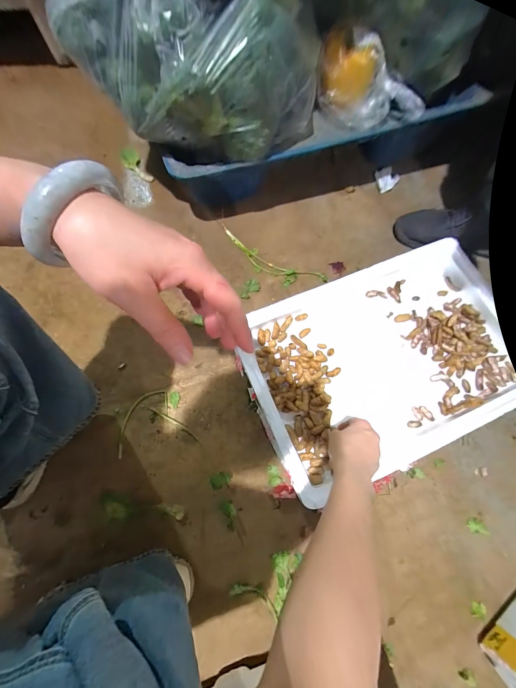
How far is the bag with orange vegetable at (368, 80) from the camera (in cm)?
53.4
